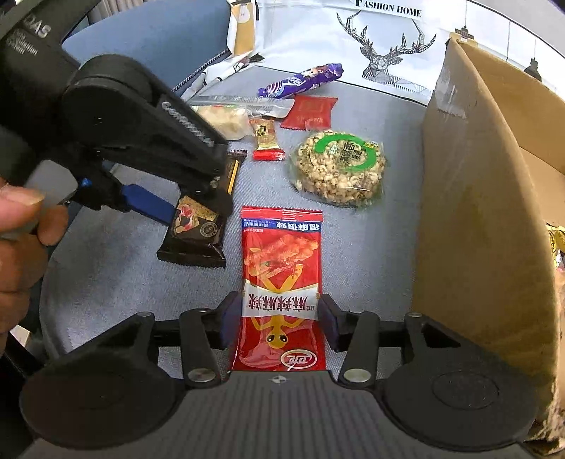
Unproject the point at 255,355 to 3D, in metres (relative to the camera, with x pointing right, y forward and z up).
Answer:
(-0.012, 0.128, -0.062)

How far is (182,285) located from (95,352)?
0.133m

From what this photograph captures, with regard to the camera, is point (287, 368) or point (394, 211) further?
point (394, 211)

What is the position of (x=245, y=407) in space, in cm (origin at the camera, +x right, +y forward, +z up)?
(-0.7, 4.8, -3.6)

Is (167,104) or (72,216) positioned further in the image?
(72,216)

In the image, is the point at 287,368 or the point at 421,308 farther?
the point at 421,308

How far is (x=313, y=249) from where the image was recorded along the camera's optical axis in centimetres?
16.6

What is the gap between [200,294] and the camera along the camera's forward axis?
0.182 meters

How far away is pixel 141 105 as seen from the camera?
7.5 cm

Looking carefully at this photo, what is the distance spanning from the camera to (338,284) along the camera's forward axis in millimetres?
183

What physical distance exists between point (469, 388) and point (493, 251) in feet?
0.218

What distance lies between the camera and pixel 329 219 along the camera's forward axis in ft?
0.700

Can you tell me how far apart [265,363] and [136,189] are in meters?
0.149

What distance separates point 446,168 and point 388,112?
0.172 m

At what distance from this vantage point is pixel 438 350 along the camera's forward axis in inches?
2.41

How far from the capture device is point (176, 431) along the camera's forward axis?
1.51 inches

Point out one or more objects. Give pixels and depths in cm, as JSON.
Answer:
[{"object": "cardboard box", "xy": [469, 211], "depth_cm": 11.5}, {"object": "red snack packet", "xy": [280, 282], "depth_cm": 14.7}]

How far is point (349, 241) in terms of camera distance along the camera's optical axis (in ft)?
0.662
